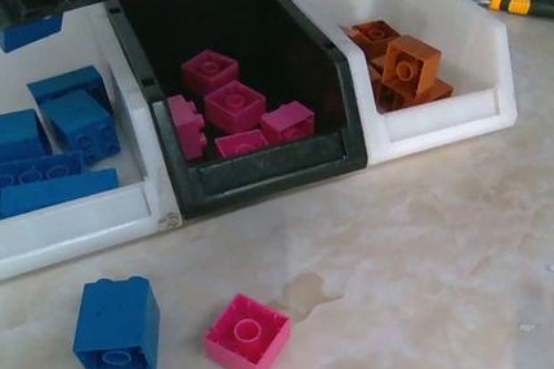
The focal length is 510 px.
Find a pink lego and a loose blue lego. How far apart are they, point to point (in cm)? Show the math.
Pink lego: at (248, 337), depth ≈ 25.8 cm
Loose blue lego: at (116, 327), depth ≈ 23.9 cm
Difference across the image ≈ 6.0 cm
Depth difference = 25.8 - 23.9 = 1.9 cm
Straight-line distance = √(difference across the image² + depth difference²) = √(6.0² + 1.9²) = 6.3 cm
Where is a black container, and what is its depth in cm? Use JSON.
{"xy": [271, 181], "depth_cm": 30.2}
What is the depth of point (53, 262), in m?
0.271
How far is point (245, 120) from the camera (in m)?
0.358
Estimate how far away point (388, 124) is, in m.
0.323
